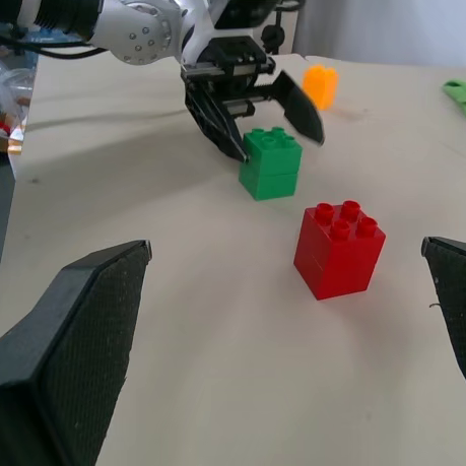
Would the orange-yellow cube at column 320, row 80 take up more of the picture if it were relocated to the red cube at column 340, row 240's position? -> Yes.
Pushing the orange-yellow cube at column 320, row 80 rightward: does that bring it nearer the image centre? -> No.
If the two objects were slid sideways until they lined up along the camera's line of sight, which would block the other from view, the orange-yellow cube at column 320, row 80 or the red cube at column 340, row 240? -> The red cube.
